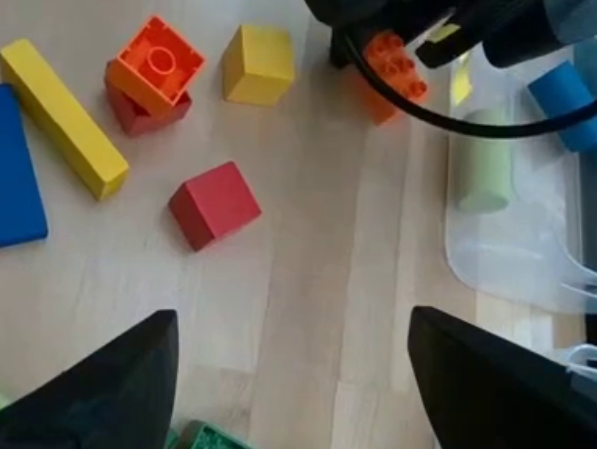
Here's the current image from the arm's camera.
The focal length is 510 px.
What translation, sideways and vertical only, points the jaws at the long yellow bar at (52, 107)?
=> 9.8cm left, 3.8cm up
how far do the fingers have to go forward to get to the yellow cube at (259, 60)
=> 19.3cm
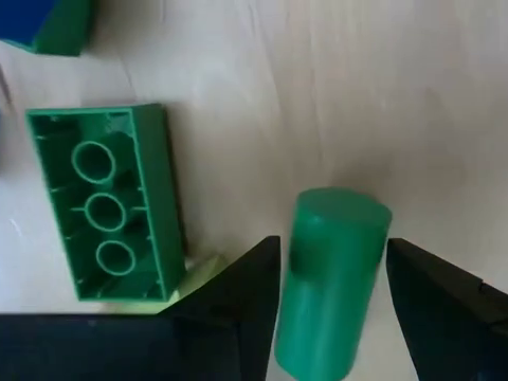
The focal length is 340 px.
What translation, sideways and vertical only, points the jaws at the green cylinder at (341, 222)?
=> 0.3cm right, 1.5cm up
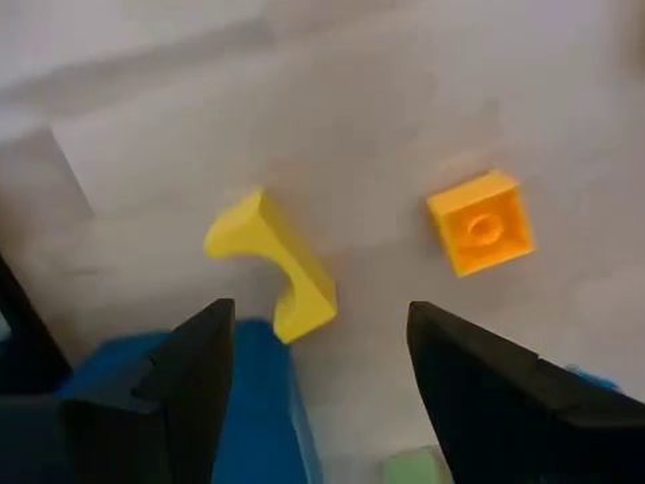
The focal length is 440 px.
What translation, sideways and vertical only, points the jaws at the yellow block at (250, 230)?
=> 1.9cm left, 0.0cm up
